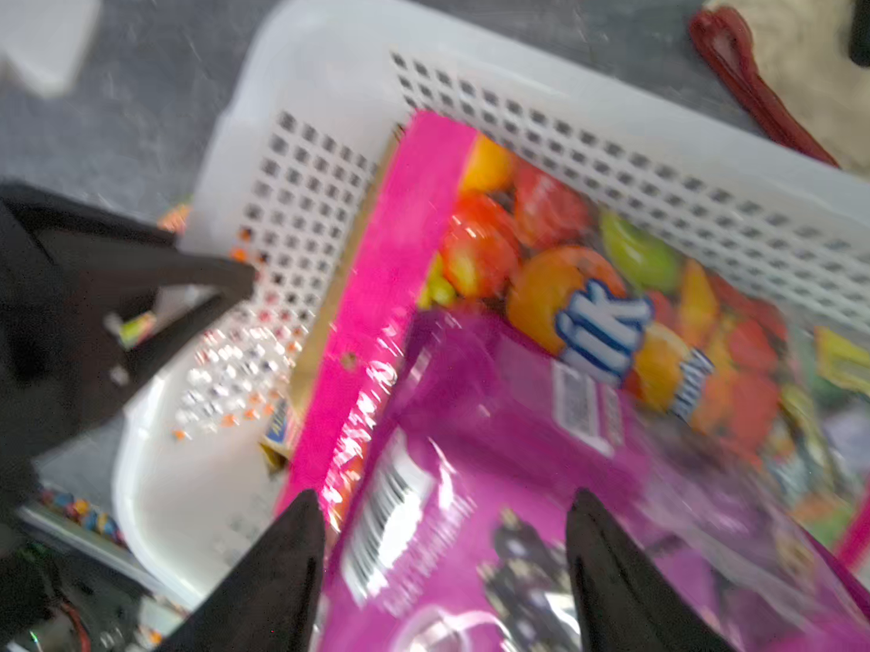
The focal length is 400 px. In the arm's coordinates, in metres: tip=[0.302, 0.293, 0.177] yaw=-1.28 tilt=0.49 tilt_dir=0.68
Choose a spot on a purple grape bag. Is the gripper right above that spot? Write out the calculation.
Purple grape bag: at (487, 599)
Going straight down, the gripper lands at: (457, 472)
Gap right in the picture ≈ 0.009 m
Gap up in the picture ≈ -0.037 m
Picture right, in the arm's axes = (cos(yaw), sin(yaw)) = (cos(-1.28), sin(-1.28)) = (0.287, -0.958)
Picture up, in the arm's axes = (-sin(yaw), cos(yaw)) = (0.958, 0.287)
Move = gap right × picture right + gap up × picture up = 0.009 × (0.287, -0.958) + (-0.037) × (0.958, 0.287) = (-0.033, -0.019) m
Goal = tip + move = (0.302, 0.293) + (-0.033, -0.019) = (0.269, 0.274) m
Distance to move = √((-0.033)² + (-0.019)²) = 0.038 m
Lined up (within 0.02 m)? 0.038 ≥ 0.02, so no
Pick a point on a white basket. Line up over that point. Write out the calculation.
White basket: at (823, 243)
Going straight down, the gripper lands at: (457, 472)
Gap right in the picture ≈ 0.118 m
Gap up in the picture ≈ 0.066 m
Picture right, in the arm's axes = (cos(yaw), sin(yaw)) = (cos(-1.28), sin(-1.28)) = (0.287, -0.958)
Picture up, in the arm's axes = (-sin(yaw), cos(yaw)) = (0.958, 0.287)
Move = gap right × picture right + gap up × picture up = 0.118 × (0.287, -0.958) + 0.066 × (0.958, 0.287) = (0.097, -0.094) m
Goal = tip + move = (0.302, 0.293) + (0.097, -0.094) = (0.399, 0.199) m
Distance to move = √(0.097² + (-0.094)²) = 0.135 m
Lined up before the move (within 0.02 m)? 0.135 ≥ 0.02, so no
